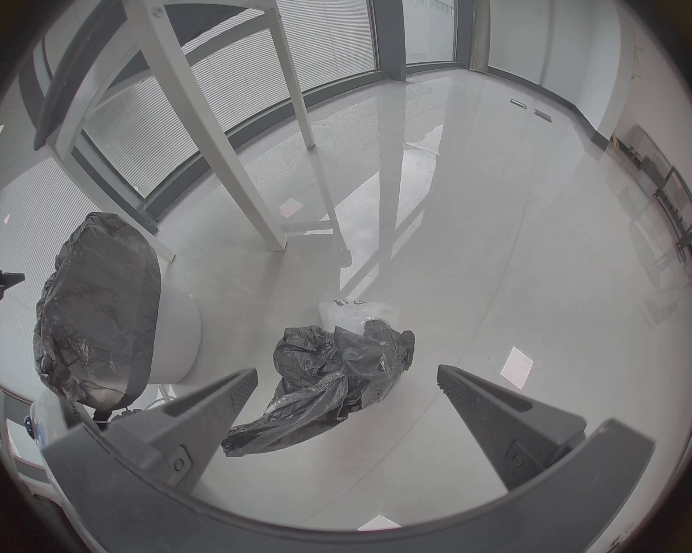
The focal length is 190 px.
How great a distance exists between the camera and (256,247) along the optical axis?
13.75 inches

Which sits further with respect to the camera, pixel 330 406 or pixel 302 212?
pixel 302 212

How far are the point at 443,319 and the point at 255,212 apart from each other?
0.308 metres

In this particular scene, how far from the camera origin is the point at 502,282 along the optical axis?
0.820ft

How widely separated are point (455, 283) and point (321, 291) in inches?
8.13

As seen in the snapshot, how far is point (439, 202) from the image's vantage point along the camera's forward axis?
1.096 ft

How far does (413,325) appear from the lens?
24.9cm

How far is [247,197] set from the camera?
0.739ft

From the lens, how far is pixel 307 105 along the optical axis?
618 millimetres

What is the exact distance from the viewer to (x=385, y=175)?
15.15 inches

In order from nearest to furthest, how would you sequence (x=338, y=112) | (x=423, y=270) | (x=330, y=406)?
(x=330, y=406), (x=423, y=270), (x=338, y=112)

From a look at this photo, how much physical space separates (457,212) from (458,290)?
0.159 m

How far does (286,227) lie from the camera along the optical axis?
0.358 m

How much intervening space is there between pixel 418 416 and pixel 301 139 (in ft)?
2.371

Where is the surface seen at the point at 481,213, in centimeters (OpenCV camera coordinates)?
(26.3, -12.2, 31.0)

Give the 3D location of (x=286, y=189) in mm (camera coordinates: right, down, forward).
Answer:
(-141, -204, 412)

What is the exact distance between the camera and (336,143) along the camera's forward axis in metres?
0.472

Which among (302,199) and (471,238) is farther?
(302,199)

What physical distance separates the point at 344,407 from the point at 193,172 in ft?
2.582

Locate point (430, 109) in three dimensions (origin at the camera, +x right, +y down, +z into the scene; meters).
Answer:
(0.320, -0.626, 0.531)

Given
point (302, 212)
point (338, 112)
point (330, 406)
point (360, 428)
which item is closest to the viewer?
point (330, 406)

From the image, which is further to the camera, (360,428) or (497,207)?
(497,207)

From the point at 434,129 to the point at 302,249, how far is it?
547 mm
